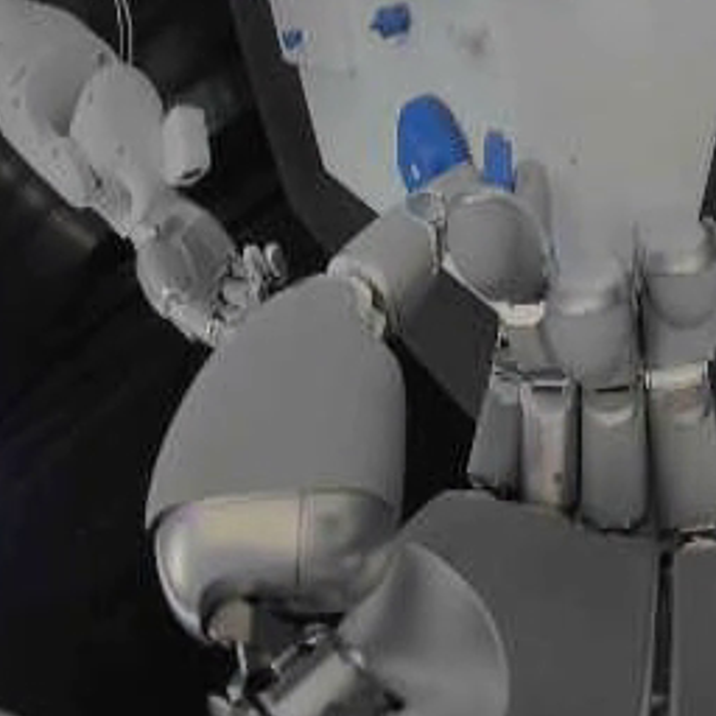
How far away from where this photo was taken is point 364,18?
0.660ft

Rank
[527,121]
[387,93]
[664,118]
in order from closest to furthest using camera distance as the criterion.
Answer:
[664,118], [527,121], [387,93]

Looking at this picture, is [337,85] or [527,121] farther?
[337,85]

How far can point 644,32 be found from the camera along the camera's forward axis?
0.237 ft

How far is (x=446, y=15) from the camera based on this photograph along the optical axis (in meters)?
0.143

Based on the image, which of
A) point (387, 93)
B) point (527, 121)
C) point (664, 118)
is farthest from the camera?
point (387, 93)

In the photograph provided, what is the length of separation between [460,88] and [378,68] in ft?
0.268

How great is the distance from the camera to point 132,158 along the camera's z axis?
284 millimetres

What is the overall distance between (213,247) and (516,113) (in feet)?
0.940

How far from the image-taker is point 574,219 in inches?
5.43

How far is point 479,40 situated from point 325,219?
0.445 meters

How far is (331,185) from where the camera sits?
1.504 ft

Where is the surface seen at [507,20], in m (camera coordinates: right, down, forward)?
(0.054, -0.105, 0.116)

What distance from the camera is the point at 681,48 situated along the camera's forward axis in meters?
0.065

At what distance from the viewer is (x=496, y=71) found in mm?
135

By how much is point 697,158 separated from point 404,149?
0.515 ft

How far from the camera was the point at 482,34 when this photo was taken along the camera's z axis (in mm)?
128

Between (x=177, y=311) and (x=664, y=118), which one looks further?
(x=177, y=311)

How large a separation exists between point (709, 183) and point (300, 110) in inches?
17.52

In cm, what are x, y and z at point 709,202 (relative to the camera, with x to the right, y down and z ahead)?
(11.2, -3.7, 8.3)

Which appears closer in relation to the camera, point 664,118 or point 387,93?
point 664,118

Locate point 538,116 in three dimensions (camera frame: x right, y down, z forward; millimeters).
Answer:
(70, -78, 128)
